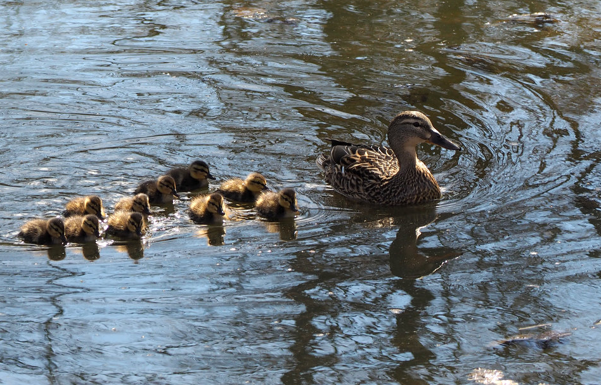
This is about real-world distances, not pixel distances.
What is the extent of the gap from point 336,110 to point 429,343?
22.8ft

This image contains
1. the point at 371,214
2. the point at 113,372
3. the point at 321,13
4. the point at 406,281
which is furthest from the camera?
the point at 321,13

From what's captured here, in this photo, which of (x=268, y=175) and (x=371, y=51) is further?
(x=371, y=51)

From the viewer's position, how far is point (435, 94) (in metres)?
14.9

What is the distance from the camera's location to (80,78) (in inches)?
604

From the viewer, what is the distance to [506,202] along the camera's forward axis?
10.9 m

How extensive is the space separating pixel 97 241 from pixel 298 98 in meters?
4.77

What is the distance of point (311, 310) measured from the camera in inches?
316

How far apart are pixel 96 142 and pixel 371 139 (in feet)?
7.16

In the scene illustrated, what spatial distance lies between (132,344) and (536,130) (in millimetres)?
6527

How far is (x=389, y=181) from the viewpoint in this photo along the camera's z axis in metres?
11.6

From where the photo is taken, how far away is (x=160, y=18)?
62.2 ft

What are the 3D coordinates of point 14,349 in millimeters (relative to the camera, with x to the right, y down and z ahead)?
(-1217, 667, 7348)

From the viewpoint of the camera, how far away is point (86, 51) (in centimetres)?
1676

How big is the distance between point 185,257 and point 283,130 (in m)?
4.12

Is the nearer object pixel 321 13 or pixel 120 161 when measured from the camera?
pixel 120 161

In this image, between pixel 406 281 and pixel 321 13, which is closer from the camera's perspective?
pixel 406 281

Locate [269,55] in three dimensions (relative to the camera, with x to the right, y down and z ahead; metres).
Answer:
(-0.29, -1.31, 16.57)

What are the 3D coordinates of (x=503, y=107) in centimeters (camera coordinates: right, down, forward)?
(168, -71, 1437)

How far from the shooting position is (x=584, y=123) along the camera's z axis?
1339 cm

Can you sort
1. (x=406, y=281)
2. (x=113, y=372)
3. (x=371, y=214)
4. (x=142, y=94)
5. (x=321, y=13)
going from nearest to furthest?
(x=113, y=372), (x=406, y=281), (x=371, y=214), (x=142, y=94), (x=321, y=13)

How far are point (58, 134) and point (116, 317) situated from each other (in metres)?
5.56

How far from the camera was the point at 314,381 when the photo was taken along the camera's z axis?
6.88m
